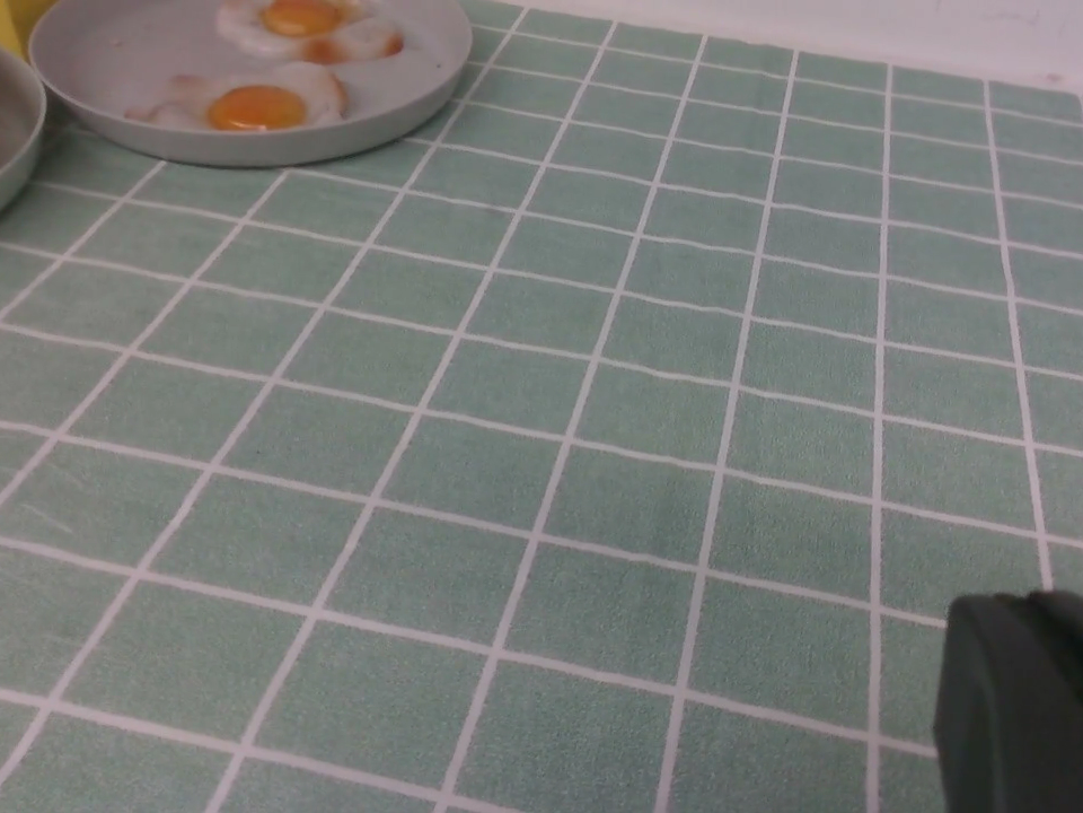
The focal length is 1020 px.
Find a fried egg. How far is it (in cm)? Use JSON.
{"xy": [336, 35], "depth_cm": 49.4}
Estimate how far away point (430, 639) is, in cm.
26.4
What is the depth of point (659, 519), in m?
0.299
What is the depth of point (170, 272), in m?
0.365
